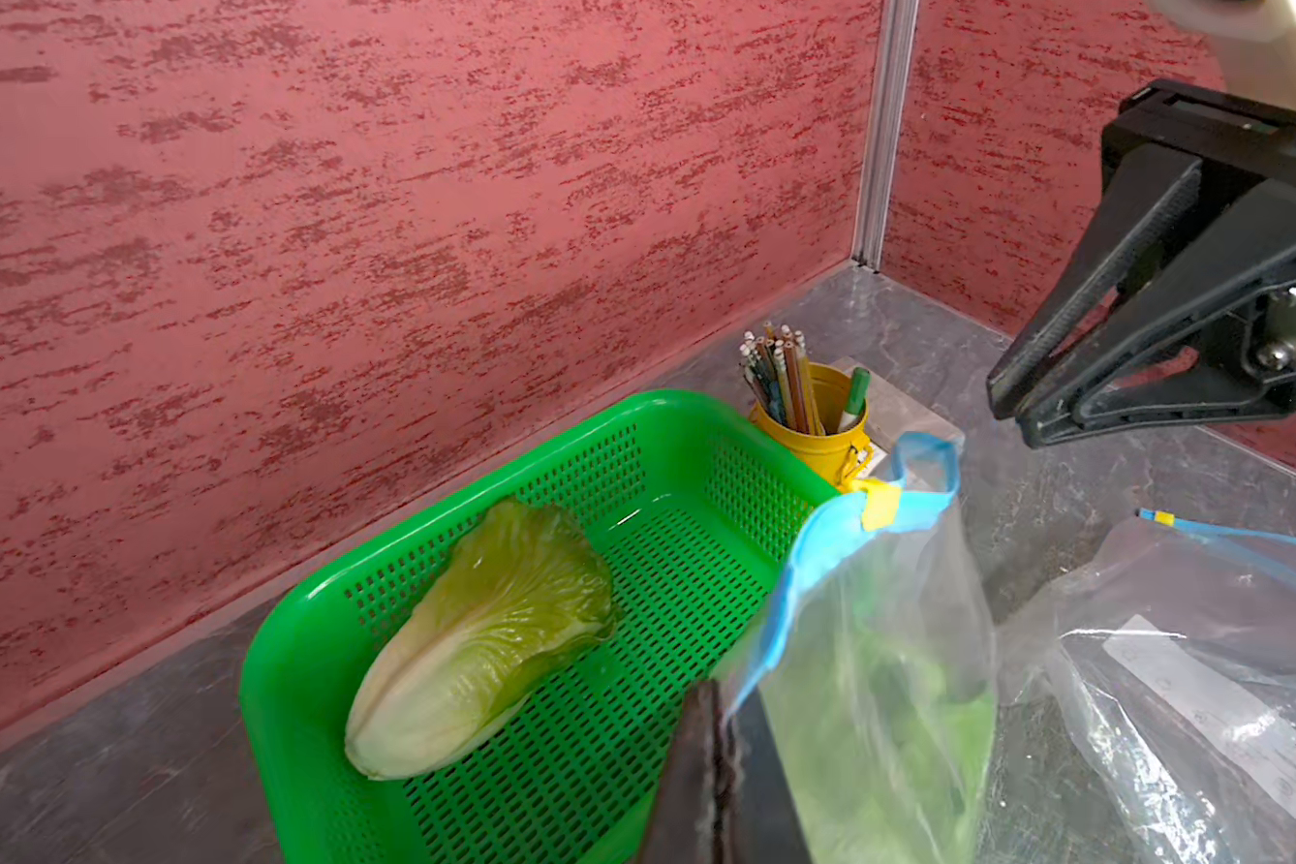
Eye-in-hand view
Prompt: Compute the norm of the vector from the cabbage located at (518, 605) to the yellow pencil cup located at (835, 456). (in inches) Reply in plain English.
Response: Estimated: 10 inches.

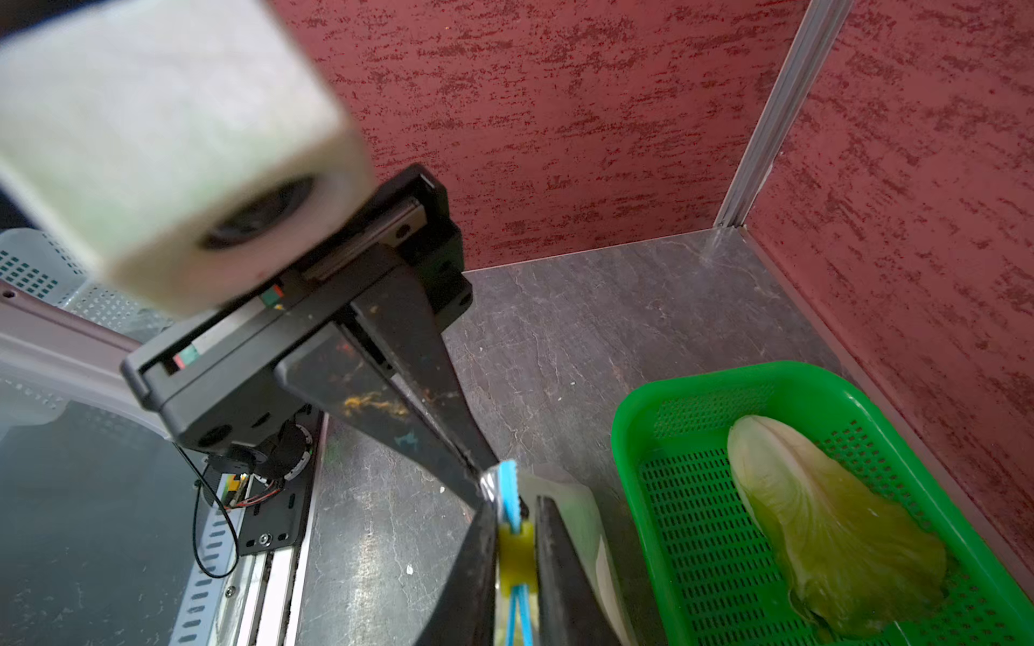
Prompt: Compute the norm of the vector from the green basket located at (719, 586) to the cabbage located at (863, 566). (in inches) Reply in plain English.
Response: Estimated: 5 inches.

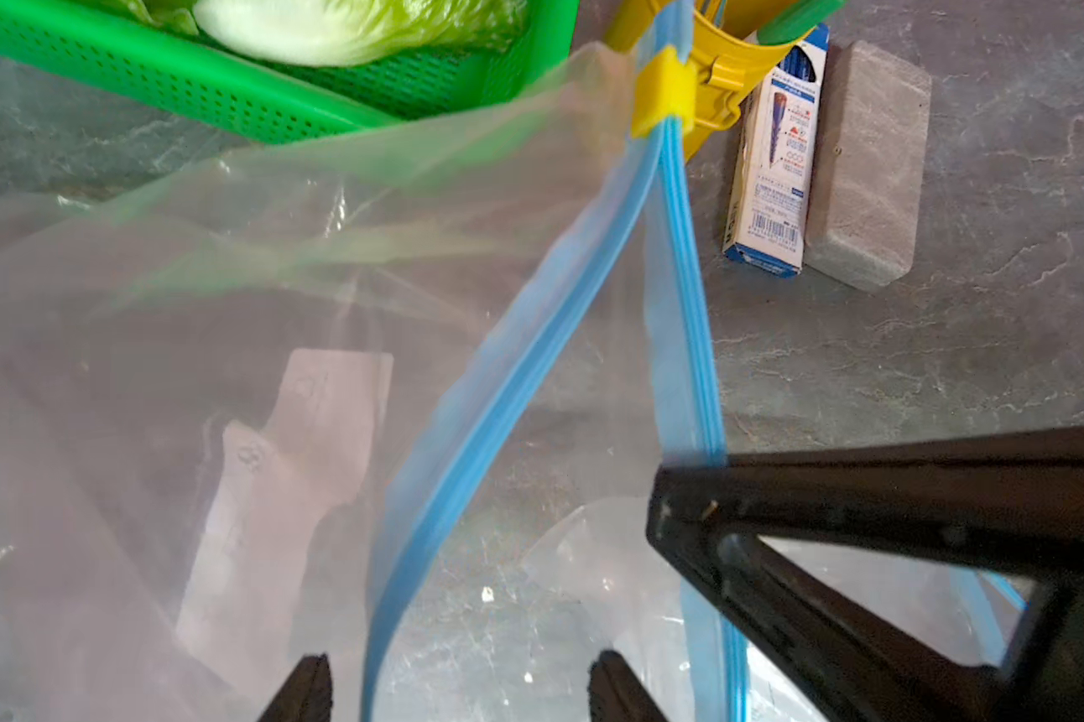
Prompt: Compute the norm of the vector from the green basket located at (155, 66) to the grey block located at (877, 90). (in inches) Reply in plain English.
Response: Estimated: 18 inches.

